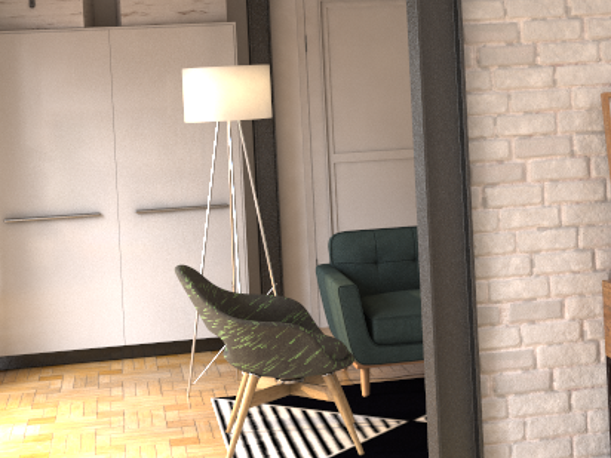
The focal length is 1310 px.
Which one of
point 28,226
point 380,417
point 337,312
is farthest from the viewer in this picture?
point 28,226

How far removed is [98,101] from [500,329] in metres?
4.39

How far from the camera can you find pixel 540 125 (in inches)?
156

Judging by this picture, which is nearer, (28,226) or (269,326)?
(269,326)

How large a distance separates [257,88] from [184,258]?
163 cm

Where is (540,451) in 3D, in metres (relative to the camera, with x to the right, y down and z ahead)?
(0.72, 0.68, 4.08)

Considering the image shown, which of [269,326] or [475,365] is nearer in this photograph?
[475,365]

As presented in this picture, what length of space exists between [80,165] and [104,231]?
0.42m

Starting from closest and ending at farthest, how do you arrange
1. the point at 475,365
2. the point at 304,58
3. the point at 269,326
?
the point at 475,365, the point at 269,326, the point at 304,58

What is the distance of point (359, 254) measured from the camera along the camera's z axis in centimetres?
728

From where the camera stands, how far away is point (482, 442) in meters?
3.95

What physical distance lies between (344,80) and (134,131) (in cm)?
152

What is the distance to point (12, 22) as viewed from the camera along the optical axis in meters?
7.83

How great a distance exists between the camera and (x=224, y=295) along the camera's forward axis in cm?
621

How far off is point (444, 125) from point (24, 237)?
4.51m

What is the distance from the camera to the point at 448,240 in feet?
12.9

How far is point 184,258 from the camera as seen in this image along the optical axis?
26.4 ft

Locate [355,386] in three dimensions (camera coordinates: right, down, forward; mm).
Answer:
(267, 821, 7056)

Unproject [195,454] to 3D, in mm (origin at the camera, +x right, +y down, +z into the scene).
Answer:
(-480, 982, 5979)

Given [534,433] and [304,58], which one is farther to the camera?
[304,58]

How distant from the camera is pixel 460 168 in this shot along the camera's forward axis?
391 centimetres

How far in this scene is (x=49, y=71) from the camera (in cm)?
781

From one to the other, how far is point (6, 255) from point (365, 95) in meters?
2.50
